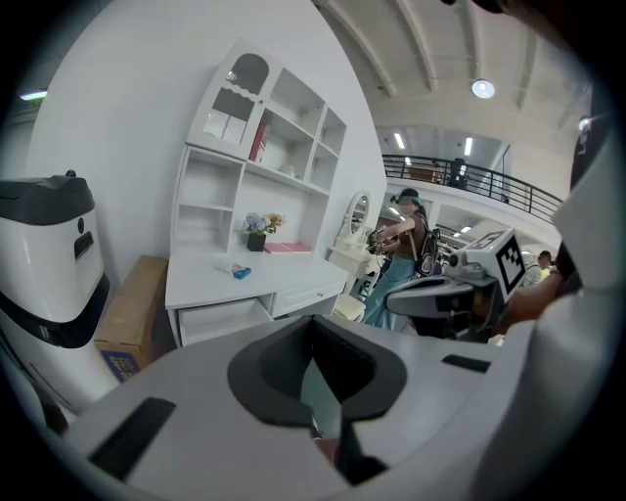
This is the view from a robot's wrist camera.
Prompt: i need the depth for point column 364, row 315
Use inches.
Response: 56.6 inches from the camera.

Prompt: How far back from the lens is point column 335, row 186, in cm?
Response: Roughly 157.4 centimeters from the viewpoint.

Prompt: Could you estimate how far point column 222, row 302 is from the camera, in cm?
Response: Its depth is about 55.8 centimeters.

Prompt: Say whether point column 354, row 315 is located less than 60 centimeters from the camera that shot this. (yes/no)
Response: No.

